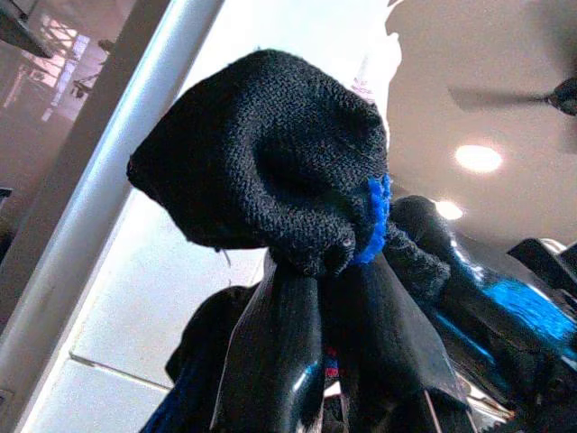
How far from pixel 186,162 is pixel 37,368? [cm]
~34.3 centimeters.

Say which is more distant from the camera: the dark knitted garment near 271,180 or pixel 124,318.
Pixel 124,318.

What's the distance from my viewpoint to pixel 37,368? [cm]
~30.7 centimeters.

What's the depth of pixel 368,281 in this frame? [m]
~0.069 meters.

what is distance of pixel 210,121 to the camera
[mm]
~63 millimeters.

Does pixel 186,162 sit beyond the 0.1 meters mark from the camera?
No.

